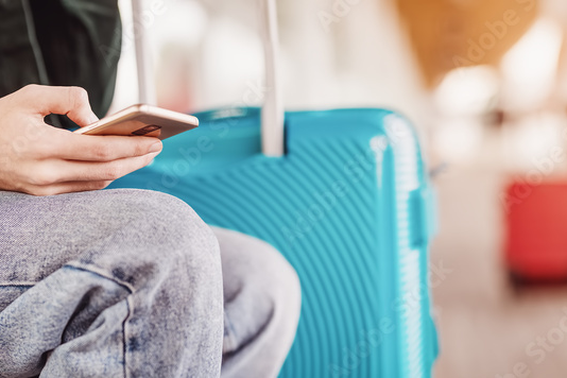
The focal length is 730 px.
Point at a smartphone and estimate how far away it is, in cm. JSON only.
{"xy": [142, 122], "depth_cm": 69.7}
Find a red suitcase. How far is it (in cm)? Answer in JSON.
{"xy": [548, 228], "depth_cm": 298.5}
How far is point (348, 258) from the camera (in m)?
1.171
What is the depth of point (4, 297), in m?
0.663
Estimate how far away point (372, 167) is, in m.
1.151
